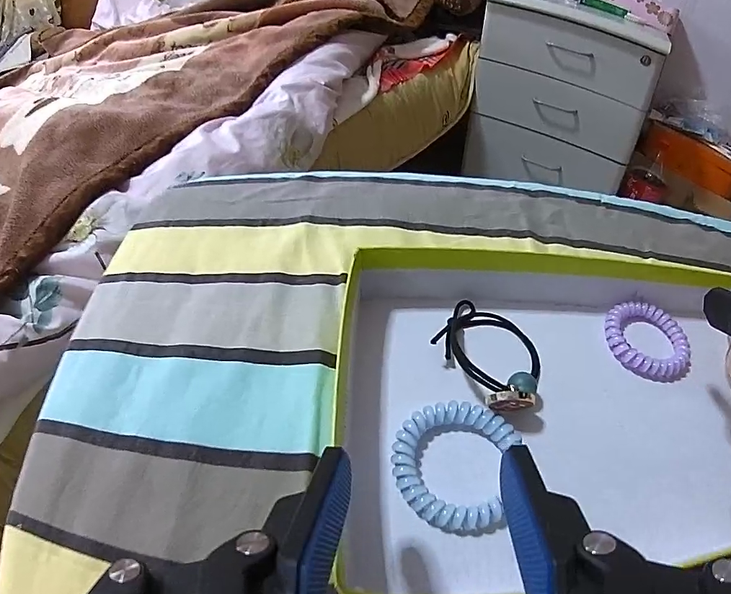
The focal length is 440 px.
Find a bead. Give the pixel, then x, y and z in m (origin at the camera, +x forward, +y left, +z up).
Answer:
[523,384], at (0.174, -0.065, -0.036)

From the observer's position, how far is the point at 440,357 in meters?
0.200

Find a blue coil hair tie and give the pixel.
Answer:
(455,468)

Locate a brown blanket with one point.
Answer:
(68, 99)

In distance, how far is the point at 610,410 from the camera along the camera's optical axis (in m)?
0.177

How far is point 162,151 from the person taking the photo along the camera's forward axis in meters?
0.463

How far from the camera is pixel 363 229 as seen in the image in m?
0.268

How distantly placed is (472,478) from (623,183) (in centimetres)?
104.2

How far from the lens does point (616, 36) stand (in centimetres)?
66.1

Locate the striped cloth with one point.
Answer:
(199, 367)

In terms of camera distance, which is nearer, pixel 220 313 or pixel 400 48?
pixel 220 313

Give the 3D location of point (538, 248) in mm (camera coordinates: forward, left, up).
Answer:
(258, -106, 32)

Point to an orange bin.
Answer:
(693,158)

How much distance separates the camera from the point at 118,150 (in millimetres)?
460

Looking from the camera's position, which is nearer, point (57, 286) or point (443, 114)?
point (57, 286)

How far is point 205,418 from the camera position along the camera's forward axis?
0.181 meters

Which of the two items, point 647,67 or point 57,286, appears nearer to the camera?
point 57,286

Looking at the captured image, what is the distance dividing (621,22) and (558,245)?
0.830m

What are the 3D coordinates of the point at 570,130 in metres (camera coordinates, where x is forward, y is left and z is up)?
(0.852, -0.434, 0.379)

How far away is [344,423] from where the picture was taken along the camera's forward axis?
0.159 meters

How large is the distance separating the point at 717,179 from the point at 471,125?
673mm

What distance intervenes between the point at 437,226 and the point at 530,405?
0.134 meters

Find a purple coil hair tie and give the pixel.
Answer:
(645, 339)
